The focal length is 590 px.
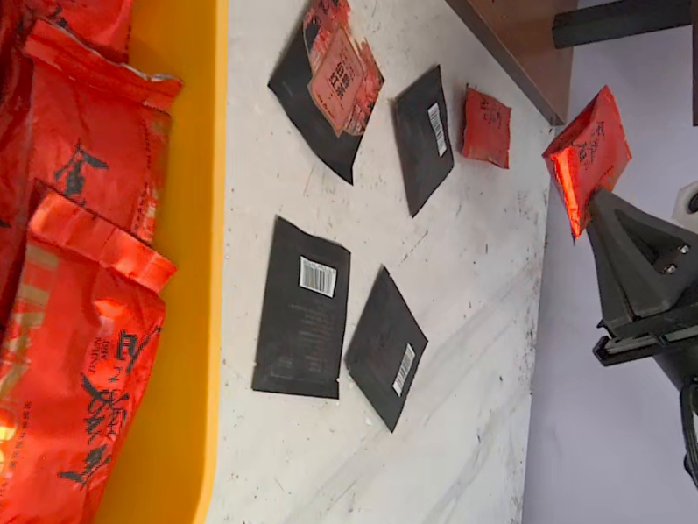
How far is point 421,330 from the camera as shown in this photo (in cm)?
46.9

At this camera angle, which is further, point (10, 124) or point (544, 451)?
point (544, 451)

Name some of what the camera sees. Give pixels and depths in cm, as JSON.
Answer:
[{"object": "storage box", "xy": [198, 321], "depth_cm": 19.3}]

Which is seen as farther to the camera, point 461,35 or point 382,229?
point 461,35

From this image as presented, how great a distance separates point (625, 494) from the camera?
70.0cm

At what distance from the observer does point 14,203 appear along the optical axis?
0.502ft

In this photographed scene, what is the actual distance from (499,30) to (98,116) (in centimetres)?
46.2

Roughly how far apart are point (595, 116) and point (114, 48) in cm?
32.3

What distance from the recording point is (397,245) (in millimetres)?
442

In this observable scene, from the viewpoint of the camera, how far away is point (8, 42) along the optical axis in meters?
0.154

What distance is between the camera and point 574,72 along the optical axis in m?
0.798

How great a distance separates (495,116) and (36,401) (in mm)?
491

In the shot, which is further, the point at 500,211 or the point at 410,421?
the point at 500,211

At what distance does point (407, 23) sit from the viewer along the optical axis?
1.464 ft

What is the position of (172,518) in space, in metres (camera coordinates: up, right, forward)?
(-0.081, -0.060, 0.187)

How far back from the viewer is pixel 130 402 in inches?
7.21

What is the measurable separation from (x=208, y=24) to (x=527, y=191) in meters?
0.560

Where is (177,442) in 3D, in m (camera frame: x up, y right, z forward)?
(-0.058, -0.060, 0.193)
